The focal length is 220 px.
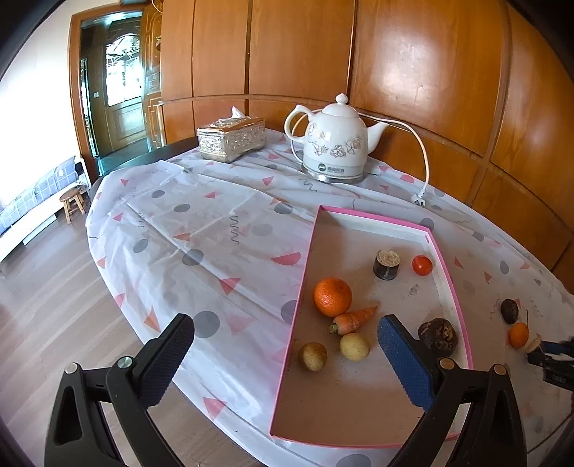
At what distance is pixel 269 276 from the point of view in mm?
259

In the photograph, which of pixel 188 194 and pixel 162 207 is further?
pixel 188 194

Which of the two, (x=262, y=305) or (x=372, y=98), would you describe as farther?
(x=372, y=98)

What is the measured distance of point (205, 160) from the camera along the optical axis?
21.64 inches

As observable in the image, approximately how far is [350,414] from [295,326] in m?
0.096

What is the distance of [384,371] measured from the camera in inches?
6.76

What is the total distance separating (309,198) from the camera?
390 millimetres

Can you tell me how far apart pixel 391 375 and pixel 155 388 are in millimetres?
196

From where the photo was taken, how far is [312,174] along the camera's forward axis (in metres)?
0.476

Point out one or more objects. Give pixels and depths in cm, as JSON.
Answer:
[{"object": "small tomato", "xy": [422, 265], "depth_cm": 25.4}, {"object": "dark lumpy fruit", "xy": [438, 332], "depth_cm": 17.3}, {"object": "white kettle", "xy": [334, 147], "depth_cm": 40.8}, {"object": "carrot", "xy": [353, 318], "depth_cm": 19.5}, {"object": "silver tissue box", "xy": [231, 138], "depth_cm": 50.3}, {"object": "pink tray", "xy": [371, 395], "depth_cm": 15.5}]

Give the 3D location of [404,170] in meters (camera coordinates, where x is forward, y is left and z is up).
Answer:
(0.485, -0.308, 0.207)

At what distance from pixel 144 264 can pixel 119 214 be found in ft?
0.620

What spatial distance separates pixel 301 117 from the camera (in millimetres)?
519

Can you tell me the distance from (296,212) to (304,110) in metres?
0.259

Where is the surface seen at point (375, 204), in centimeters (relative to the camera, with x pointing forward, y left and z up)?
(36.4, -16.0, 8.2)

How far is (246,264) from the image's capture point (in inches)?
10.70

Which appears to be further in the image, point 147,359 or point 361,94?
point 361,94

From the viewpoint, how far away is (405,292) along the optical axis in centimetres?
24.3
